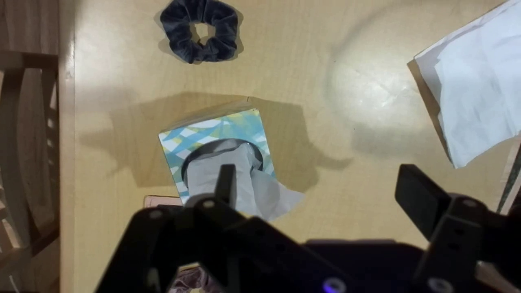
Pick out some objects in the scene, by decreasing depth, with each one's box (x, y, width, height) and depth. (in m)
1. wooden chair: [0, 52, 59, 226], 0.677 m
2. dark blue scrunchie: [160, 0, 78, 63], 0.393 m
3. blue patterned tissue box: [159, 102, 116, 102], 0.322 m

